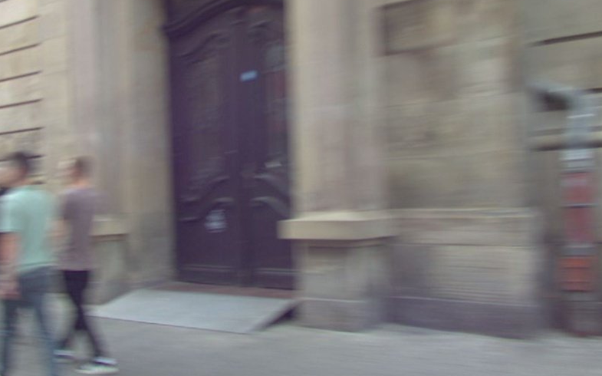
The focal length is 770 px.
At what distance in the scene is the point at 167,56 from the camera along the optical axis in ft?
30.2

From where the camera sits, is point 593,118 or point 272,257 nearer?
point 593,118

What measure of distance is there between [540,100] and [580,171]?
2.40 feet

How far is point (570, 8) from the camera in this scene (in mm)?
6862

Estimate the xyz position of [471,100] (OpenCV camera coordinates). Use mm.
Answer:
(1430, -717, 6687)

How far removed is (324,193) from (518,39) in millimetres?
2048

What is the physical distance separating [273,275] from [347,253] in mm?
1788

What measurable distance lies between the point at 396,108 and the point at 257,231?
2.28m

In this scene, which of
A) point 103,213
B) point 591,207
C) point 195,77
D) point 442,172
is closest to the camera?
point 103,213

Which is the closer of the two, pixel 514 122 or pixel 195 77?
pixel 514 122

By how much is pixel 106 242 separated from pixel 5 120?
8.41 meters

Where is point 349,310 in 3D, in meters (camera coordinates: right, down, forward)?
(0.41, 1.05, 6.77)

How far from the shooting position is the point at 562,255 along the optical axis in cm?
663

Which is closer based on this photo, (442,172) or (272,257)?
(442,172)

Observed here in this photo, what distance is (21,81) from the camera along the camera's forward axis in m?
12.9

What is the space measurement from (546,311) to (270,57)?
12.6ft

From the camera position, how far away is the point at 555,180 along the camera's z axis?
668 centimetres

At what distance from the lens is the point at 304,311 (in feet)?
23.9

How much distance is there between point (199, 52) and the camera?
9.00m

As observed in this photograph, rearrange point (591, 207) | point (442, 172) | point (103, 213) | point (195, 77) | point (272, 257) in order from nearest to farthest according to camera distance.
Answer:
1. point (103, 213)
2. point (591, 207)
3. point (442, 172)
4. point (272, 257)
5. point (195, 77)

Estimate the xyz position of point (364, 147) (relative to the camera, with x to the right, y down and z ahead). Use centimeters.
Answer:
(55, -34, 690)

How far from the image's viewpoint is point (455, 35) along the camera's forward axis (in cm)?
673

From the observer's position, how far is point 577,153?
21.5 feet
